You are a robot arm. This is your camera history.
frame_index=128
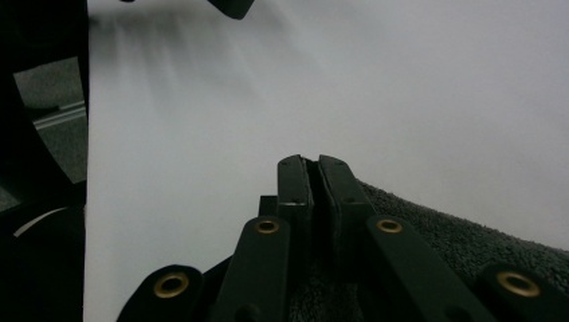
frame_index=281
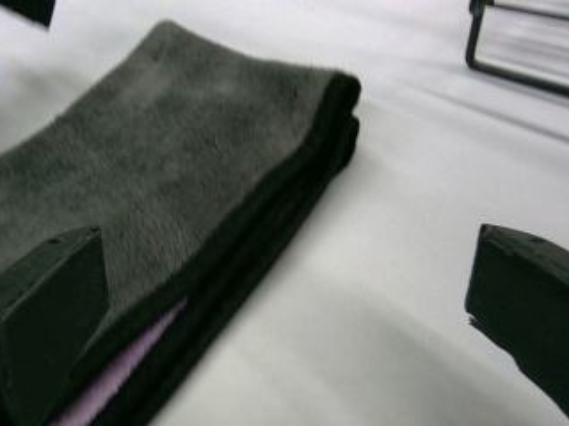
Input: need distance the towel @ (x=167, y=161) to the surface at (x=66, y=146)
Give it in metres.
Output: Around 0.06 m.
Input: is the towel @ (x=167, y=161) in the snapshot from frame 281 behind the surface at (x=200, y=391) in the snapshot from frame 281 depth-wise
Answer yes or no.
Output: Yes
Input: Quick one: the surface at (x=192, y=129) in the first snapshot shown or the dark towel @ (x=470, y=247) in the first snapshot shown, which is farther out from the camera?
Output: Probably the surface at (x=192, y=129) in the first snapshot shown.
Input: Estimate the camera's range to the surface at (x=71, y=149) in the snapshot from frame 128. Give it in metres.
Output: 1.05 m.
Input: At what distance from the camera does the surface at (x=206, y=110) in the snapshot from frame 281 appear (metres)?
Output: That's 0.18 m.
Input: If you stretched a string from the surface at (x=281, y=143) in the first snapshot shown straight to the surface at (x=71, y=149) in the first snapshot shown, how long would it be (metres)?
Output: Estimated: 1.16 m.
